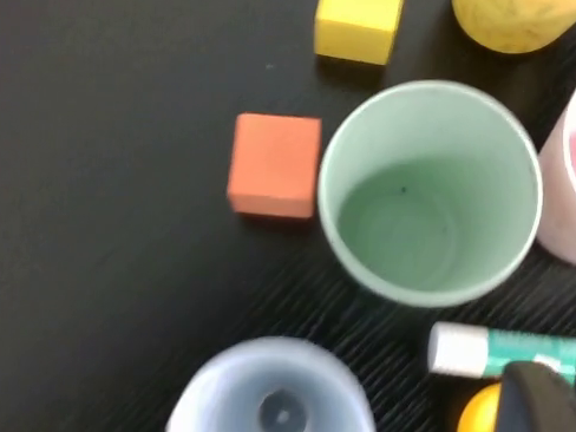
[INFO] orange cube (x, y): (275, 162)
[INFO] camera range to the spot at pixel (482, 357) (m): 0.302
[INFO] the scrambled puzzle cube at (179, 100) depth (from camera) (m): Not in the image
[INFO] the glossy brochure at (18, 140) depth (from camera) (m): Can't see any glossy brochure
[INFO] green cup (x, y): (426, 207)
